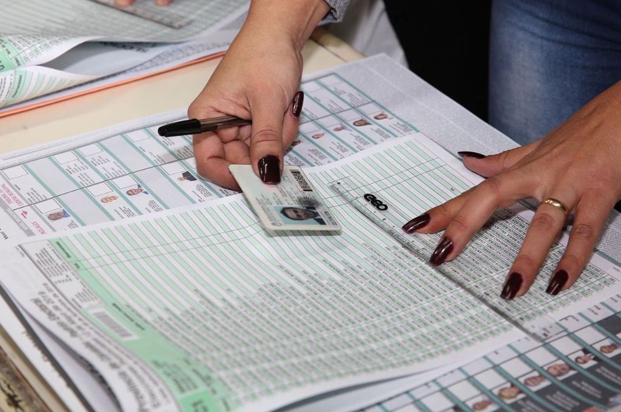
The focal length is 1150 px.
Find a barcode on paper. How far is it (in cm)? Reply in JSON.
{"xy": [113, 325], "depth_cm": 71.5}
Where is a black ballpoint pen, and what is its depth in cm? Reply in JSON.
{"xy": [199, 126], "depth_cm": 86.6}
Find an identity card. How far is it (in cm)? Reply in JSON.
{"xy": [284, 200], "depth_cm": 81.7}
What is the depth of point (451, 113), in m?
0.979
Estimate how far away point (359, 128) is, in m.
0.951
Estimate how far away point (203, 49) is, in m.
1.034
